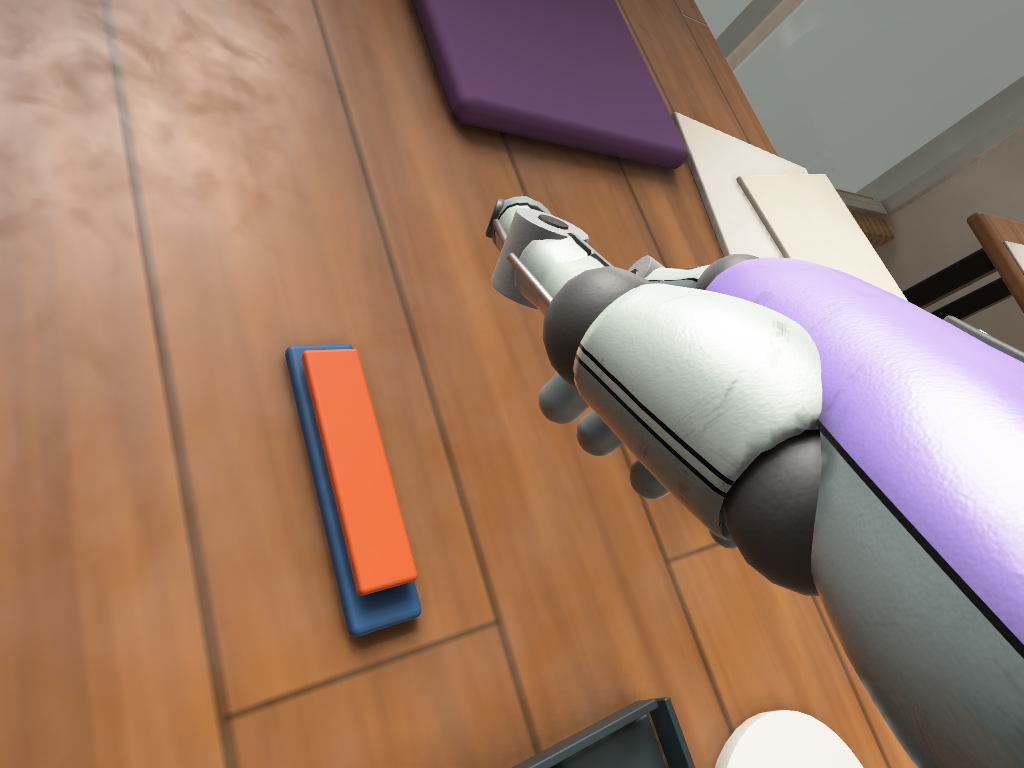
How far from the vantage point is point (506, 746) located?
0.279 m

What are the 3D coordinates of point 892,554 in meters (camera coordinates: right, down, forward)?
(0.035, 0.016, 0.061)

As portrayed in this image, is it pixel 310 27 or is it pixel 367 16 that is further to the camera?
pixel 367 16

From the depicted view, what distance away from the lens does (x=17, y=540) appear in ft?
0.720

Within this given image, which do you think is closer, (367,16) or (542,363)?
(542,363)

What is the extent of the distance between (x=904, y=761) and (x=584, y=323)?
0.458 meters

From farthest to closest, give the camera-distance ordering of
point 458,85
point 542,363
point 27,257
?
1. point 458,85
2. point 542,363
3. point 27,257

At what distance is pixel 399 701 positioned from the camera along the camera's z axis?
0.263m

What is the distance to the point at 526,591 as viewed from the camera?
31.7 centimetres

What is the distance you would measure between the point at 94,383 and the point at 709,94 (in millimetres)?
667

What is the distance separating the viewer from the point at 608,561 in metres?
0.353

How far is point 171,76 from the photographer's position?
335mm

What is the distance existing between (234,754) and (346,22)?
1.368ft

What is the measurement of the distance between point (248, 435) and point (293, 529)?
44 millimetres

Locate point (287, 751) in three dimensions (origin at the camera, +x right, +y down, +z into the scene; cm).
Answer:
(-8.0, 13.1, 23.5)

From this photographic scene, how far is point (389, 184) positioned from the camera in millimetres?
386

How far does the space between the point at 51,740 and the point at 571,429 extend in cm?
26.4

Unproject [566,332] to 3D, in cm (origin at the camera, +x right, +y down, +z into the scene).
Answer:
(0.9, -0.8, 10.8)

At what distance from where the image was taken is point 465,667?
0.284m

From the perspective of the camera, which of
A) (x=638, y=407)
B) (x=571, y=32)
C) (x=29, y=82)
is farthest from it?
(x=571, y=32)

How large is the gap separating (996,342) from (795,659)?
1.241 ft

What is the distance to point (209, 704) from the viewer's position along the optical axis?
0.750ft
